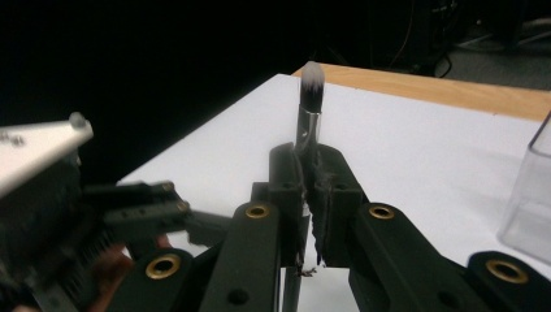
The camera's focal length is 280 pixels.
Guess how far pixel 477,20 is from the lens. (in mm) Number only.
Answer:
1733
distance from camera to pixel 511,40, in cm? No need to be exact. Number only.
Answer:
154
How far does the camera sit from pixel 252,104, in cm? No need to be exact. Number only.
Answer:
54
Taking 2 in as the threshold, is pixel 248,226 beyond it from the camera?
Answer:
yes
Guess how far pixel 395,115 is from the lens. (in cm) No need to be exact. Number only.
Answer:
40
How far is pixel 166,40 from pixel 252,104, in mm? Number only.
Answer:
570
